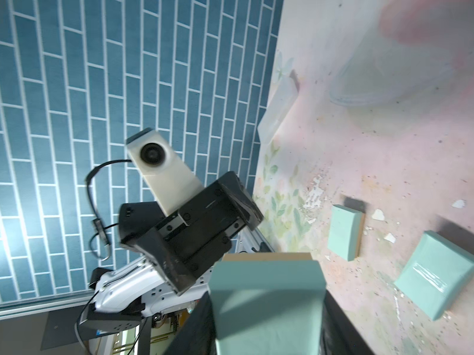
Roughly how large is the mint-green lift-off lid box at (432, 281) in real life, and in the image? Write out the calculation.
Physical span ~ 8.1 cm
Edges: (418, 306), (455, 244)
Apparent span = sqrt((455 - 418)**2 + (306 - 244)**2) = 72 px
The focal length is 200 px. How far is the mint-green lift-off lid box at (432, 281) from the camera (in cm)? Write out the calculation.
Depth = focal length * physical span / apparent span = 200 * 8.1 / 72 = 22.5 cm
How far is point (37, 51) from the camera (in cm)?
46.2
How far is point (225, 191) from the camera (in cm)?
20.4
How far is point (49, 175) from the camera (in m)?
0.545
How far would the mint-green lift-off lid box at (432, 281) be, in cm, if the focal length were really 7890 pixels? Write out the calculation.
Depth = focal length * physical span / apparent span = 7890 * 8.1 / 72 = 887.6 cm
